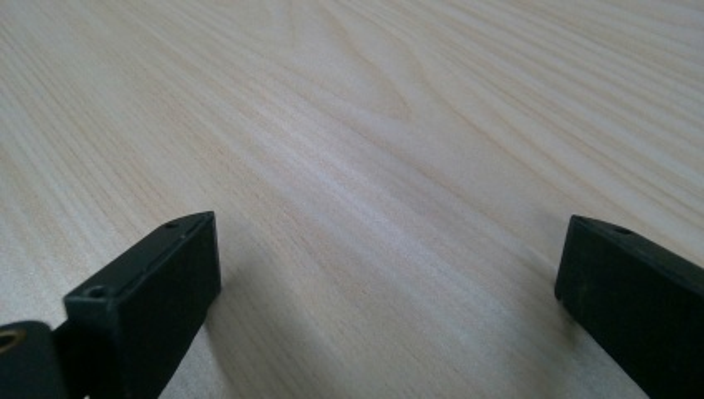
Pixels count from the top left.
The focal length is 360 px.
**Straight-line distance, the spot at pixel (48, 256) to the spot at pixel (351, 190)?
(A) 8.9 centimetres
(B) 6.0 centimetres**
(A)

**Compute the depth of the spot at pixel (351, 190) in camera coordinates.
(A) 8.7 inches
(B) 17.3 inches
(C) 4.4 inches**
(C)

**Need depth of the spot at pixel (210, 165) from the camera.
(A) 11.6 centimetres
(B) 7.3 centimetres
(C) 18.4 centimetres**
(A)

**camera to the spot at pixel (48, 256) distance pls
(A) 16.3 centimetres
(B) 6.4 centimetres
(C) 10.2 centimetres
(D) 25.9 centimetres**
(C)

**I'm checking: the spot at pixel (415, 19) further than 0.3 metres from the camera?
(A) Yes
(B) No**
(B)

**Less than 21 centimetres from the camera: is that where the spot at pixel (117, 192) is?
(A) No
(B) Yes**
(B)

